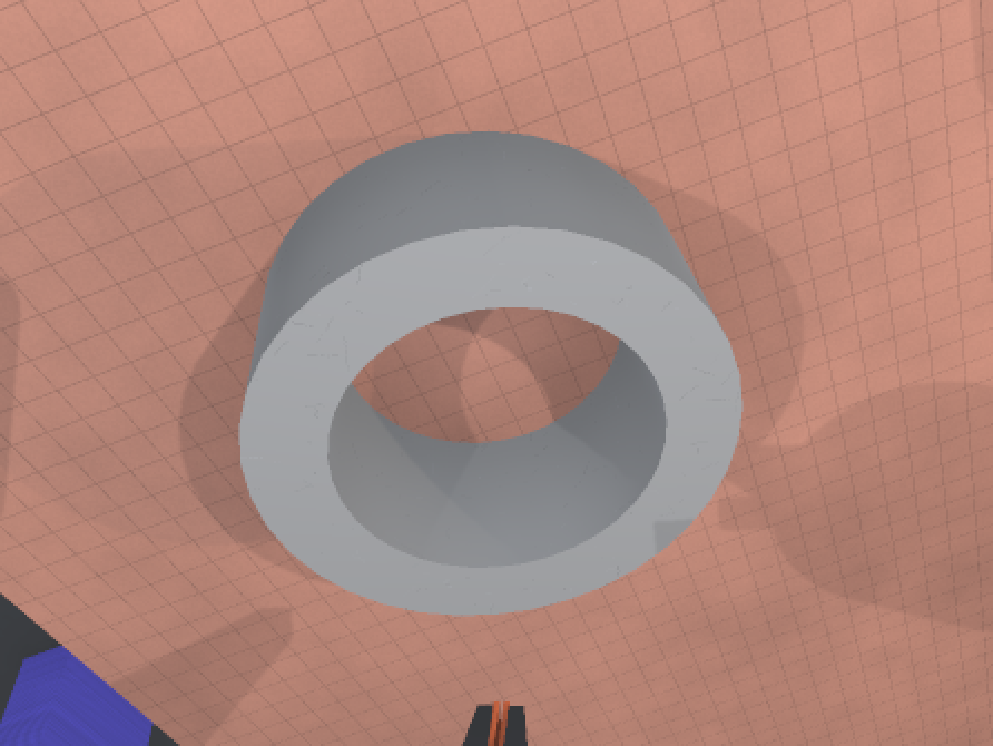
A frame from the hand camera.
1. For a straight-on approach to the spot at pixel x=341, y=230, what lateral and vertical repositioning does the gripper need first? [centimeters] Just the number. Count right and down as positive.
[-3.7, -6.9]
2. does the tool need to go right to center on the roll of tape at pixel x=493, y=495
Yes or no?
No
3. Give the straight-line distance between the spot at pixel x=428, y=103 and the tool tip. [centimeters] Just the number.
13.2
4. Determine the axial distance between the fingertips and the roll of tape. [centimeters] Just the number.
9.5
